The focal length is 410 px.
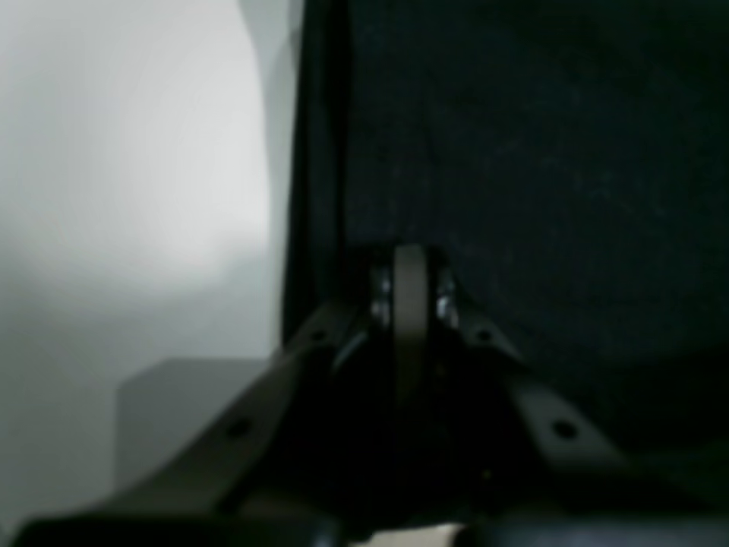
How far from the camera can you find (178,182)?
12.0 cm

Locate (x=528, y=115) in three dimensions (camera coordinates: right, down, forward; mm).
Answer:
(51, -49, 125)

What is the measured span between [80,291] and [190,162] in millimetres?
49

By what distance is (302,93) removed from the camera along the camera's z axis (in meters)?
0.12

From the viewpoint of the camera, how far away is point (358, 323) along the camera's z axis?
94 mm

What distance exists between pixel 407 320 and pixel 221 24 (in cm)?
9.5

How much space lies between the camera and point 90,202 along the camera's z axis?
0.407 feet

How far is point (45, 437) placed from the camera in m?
0.13

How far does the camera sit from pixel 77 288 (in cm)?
12.5

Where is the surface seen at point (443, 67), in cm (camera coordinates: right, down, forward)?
(2.4, -6.2, 12.3)

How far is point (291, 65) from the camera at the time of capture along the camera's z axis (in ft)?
0.39

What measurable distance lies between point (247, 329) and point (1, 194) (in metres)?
0.08

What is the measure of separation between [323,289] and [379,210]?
1.08 inches

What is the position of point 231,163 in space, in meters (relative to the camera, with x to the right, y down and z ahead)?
(-0.036, -0.031, 0.119)

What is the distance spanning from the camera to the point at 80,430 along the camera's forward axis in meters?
0.13

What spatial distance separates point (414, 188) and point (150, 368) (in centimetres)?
9.1

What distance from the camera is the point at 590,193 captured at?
12.3 centimetres
